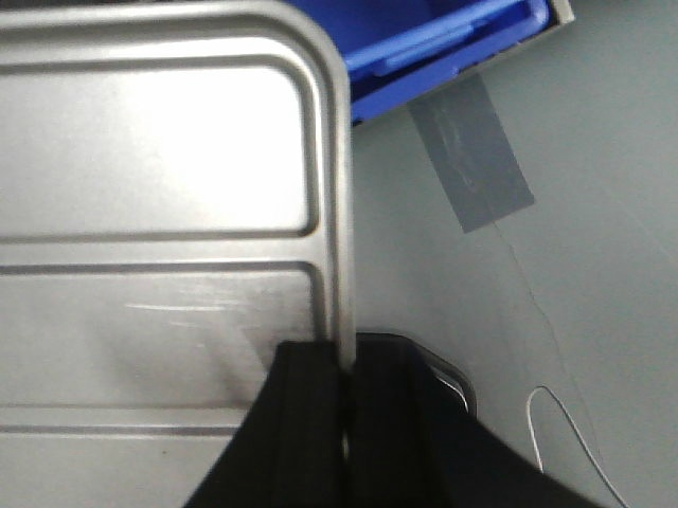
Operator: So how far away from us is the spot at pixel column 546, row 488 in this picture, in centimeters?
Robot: 6.4 cm.
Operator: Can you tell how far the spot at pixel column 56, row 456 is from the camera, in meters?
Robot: 0.129 m.
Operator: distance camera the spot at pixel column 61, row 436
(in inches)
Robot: 5.0 in.
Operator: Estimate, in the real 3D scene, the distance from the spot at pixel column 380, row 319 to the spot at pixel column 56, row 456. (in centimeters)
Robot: 94.0 cm.
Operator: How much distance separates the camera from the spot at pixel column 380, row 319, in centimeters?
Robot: 105.0 cm.
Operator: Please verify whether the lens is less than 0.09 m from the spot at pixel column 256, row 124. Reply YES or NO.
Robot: NO.
